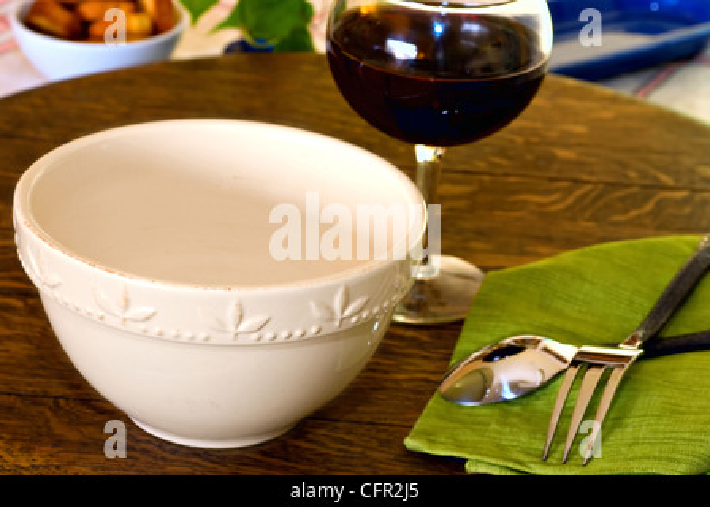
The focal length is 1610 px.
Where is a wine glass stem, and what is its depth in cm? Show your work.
Pixel: (431, 198)
Opposite edges: (428, 146), (430, 276)
Apparent size = √((430 − 428)² + (276 − 146)²) = 130 px
Physical size ≈ 5.6 cm
Distance from the camera = focal length × physical size ÷ apparent size = 1610 × 5.6 ÷ 130 = 69.4 cm
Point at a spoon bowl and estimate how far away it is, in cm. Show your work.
Pixel: (506, 369)
Opposite edges: (439, 392), (576, 347)
Apparent size = √((576 − 439)² + (392 − 347)²) = 144 px
Physical size ≈ 5.5 cm
Distance from the camera = focal length × physical size ÷ apparent size = 1610 × 5.5 ÷ 144 = 61.5 cm
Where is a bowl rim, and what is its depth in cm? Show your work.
Pixel: (200, 287)
Opposite edges: (13, 202), (425, 224)
Apparent size = √((425 − 13)² + (224 − 202)²) = 413 px
Physical size ≈ 14.2 cm
Distance from the camera = focal length × physical size ÷ apparent size = 1610 × 14.2 ÷ 413 = 55.4 cm
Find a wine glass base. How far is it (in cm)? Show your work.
Pixel: (441, 293)
Opposite edges: (398, 322), (479, 270)
Apparent size = √((479 − 398)² + (322 − 270)²) = 96 px
Physical size ≈ 4.1 cm
Distance from the camera = focal length × physical size ÷ apparent size = 1610 × 4.1 ÷ 96 = 68.8 cm
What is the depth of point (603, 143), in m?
0.844
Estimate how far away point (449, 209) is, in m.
0.756
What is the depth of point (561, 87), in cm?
90.8
